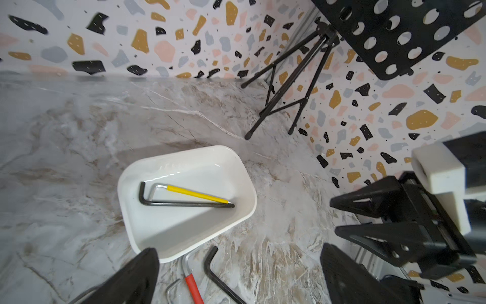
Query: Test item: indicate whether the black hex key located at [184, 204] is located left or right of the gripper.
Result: Left.
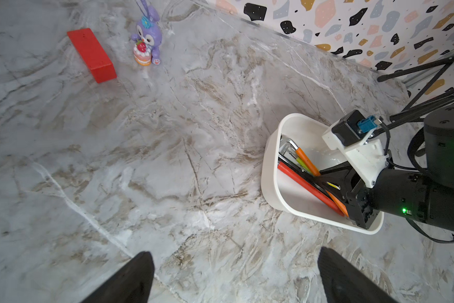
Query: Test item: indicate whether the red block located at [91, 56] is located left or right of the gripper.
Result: Left.
